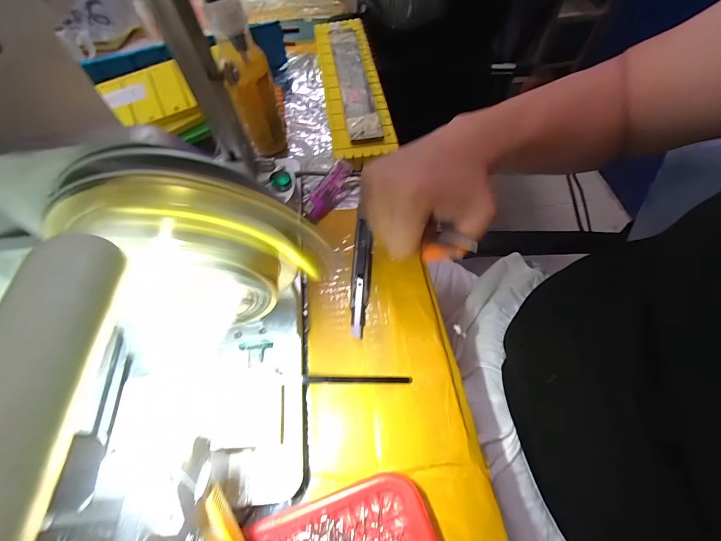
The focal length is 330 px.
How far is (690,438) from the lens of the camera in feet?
1.104

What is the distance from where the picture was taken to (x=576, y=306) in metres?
0.391

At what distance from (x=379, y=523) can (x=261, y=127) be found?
0.421 meters

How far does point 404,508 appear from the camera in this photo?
23.4cm

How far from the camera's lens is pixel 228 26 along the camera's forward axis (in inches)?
12.87

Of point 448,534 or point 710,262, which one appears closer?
point 448,534

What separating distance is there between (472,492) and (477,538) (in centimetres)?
2.6

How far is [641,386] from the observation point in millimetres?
359

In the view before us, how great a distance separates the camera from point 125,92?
416mm

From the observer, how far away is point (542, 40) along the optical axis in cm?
116.6

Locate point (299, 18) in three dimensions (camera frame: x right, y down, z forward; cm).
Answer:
(-11.7, -48.7, 63.3)

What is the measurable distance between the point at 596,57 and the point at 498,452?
1.798 meters

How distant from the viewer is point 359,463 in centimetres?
25.0

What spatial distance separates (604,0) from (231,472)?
5.876 ft

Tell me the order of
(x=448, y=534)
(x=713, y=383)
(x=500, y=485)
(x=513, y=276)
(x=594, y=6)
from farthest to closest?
1. (x=594, y=6)
2. (x=513, y=276)
3. (x=713, y=383)
4. (x=500, y=485)
5. (x=448, y=534)

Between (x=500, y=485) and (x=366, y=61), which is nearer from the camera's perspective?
(x=500, y=485)

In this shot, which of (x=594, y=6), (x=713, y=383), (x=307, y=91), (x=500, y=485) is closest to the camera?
(x=500, y=485)

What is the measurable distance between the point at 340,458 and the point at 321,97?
489 mm

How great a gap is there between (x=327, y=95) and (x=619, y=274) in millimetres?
445

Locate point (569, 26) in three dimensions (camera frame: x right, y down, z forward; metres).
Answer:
(0.768, -0.897, 1.202)

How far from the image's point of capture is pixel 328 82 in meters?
0.491

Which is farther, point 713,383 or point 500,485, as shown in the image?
point 713,383

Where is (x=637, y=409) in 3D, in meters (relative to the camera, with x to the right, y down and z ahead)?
(0.302, 0.152, 0.356)
